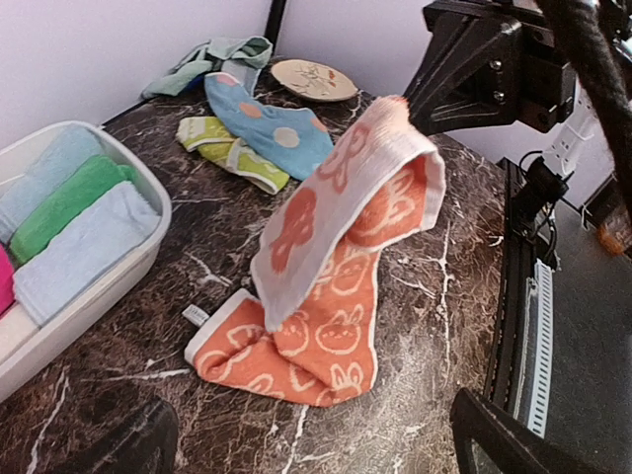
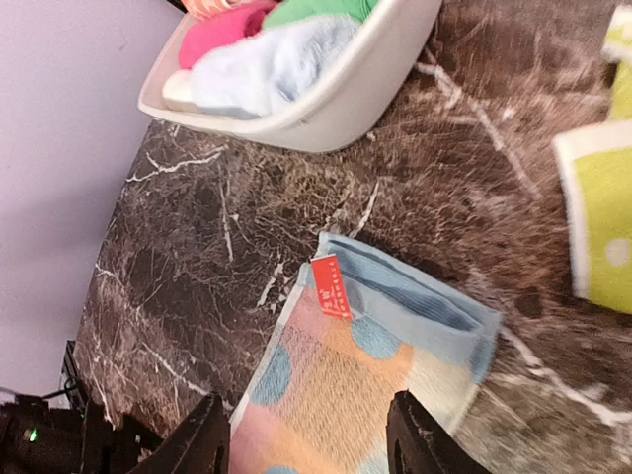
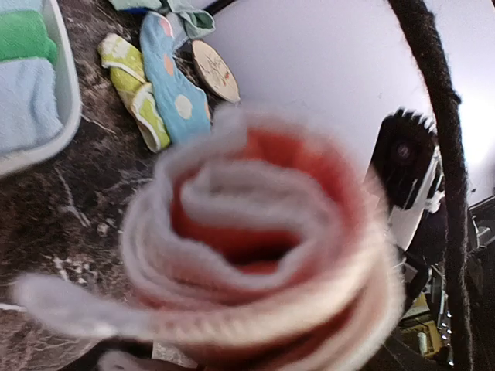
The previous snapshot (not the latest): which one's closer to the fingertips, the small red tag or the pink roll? The small red tag.
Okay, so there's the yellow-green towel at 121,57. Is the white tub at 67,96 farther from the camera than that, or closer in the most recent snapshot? Closer.
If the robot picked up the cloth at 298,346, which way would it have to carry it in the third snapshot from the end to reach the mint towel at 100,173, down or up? Up.
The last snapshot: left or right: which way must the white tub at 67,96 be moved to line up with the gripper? Right.
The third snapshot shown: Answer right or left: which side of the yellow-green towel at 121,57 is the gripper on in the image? Right.
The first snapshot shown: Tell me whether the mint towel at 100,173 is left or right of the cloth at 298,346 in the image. Left.
